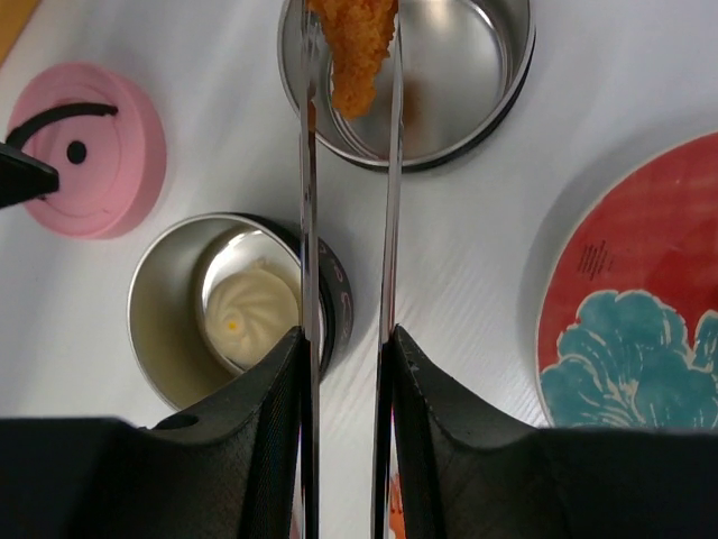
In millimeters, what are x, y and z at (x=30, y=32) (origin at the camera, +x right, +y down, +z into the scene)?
(-247, -181, 327)

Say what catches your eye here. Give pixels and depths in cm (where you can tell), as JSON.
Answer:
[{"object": "fried orange-brown chunk", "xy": [353, 45]}, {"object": "pale round bun", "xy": [252, 316], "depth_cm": 25.6}]

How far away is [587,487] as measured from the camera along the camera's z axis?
31 millimetres

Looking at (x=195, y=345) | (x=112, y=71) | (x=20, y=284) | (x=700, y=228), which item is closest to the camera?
(x=700, y=228)

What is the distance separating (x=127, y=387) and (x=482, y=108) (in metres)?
0.317

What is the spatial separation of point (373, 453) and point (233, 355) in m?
0.109

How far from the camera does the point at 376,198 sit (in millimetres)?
270

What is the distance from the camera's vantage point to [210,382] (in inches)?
10.94

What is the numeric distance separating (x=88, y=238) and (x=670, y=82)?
1.222ft

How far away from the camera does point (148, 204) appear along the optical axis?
1.010 ft

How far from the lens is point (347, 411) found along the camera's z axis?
0.287m

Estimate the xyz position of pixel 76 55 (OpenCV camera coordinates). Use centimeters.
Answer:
(-20.7, -16.0, 31.9)

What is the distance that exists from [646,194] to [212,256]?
0.250 meters

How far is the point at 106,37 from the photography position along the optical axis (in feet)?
1.019

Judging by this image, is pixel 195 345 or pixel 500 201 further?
pixel 195 345

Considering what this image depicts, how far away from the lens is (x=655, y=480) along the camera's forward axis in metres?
0.031

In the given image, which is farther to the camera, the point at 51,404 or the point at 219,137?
the point at 51,404

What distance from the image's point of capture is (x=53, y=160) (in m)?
0.312
